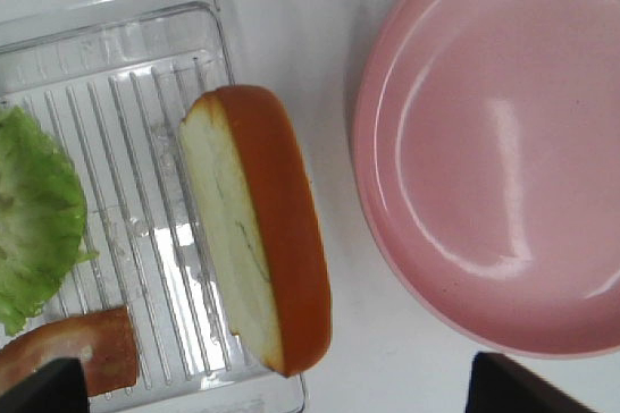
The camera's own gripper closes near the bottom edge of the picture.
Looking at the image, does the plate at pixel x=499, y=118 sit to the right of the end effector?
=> yes
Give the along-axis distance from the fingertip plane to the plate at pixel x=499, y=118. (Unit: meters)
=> 0.186
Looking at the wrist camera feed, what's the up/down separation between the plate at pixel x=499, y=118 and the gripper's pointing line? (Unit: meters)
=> up: 0.032
